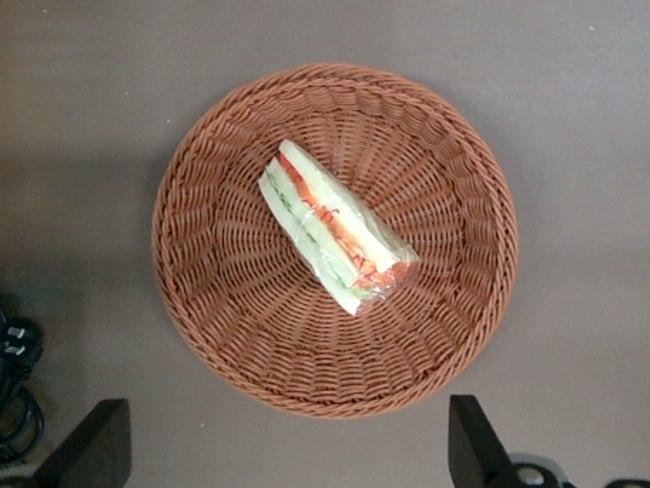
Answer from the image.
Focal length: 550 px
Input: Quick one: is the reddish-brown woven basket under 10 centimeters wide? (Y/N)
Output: N
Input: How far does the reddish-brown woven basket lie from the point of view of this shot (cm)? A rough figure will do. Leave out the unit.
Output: 49
